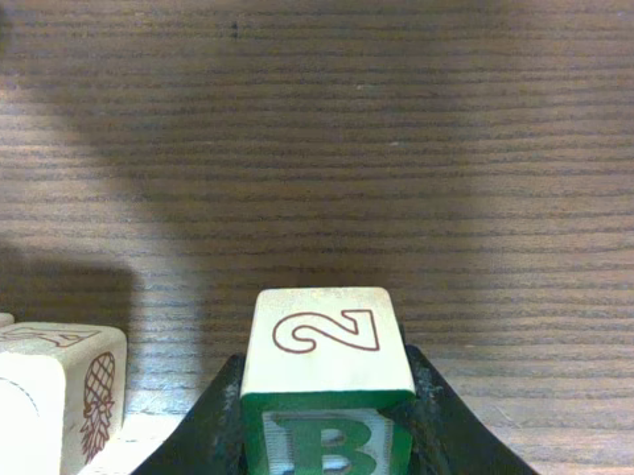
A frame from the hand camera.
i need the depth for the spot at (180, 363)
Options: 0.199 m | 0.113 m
0.113 m
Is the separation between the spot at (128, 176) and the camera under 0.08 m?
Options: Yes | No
No
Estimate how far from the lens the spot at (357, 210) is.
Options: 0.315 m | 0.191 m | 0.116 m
0.116 m
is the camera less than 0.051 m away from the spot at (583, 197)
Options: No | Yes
No
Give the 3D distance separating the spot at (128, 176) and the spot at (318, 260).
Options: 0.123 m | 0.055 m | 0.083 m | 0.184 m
0.055 m
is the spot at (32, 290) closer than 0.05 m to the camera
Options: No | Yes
No
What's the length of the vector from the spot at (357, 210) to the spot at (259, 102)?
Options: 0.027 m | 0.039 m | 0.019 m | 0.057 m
0.039 m
